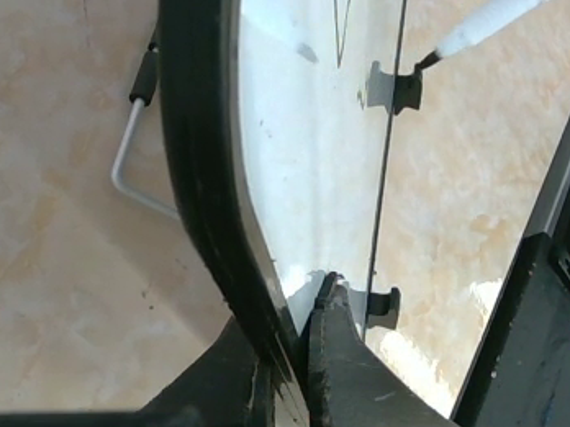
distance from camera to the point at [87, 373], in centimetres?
25.5 cm.
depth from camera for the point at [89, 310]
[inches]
10.3 in.
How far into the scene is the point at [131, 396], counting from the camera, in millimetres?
264 mm.
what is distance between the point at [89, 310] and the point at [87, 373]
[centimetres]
2.6 cm.
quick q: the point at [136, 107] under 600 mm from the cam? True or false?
True.
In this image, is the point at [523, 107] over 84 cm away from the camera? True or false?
False.
